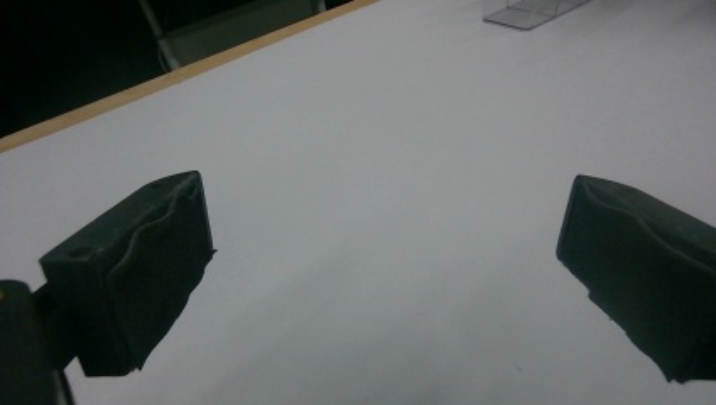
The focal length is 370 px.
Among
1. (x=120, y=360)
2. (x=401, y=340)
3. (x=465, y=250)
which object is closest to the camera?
(x=120, y=360)

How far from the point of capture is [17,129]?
1141 mm

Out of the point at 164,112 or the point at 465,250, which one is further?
the point at 164,112

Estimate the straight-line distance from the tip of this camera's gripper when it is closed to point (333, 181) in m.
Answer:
0.130

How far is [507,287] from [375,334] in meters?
0.063

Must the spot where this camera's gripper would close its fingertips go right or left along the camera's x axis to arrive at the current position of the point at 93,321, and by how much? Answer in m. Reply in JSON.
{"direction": "left", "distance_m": 0.048}

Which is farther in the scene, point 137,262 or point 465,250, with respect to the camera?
point 465,250

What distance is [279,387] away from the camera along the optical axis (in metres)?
0.146

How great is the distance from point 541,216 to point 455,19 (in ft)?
1.013

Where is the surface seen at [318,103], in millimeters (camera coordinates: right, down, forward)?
(-34, -85, 314)

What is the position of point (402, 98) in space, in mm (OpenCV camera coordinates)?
(37, -86, 301)

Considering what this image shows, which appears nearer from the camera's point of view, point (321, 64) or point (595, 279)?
point (595, 279)

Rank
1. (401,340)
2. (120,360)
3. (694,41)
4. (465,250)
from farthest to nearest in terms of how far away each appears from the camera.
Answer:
(694,41) → (465,250) → (401,340) → (120,360)

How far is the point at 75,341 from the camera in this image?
0.198 feet

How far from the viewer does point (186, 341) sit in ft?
0.547

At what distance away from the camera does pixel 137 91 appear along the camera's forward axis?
43.2cm

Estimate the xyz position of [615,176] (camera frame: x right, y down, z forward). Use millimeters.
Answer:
(146, -15, 206)

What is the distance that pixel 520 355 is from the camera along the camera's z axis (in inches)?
5.63

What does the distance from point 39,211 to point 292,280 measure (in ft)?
0.669

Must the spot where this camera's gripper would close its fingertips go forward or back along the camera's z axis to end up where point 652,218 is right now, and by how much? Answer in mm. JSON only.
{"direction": "back", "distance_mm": 42}

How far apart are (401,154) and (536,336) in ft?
0.454

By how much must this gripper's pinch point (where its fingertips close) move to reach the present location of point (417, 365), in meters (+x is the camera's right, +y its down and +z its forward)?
(0.019, 0.069, 0.038)

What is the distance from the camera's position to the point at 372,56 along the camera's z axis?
370 mm

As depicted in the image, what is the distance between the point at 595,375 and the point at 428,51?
0.312m

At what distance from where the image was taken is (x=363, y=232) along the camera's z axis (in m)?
0.201

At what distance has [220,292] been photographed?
18.4 cm

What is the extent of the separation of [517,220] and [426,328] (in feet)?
0.260
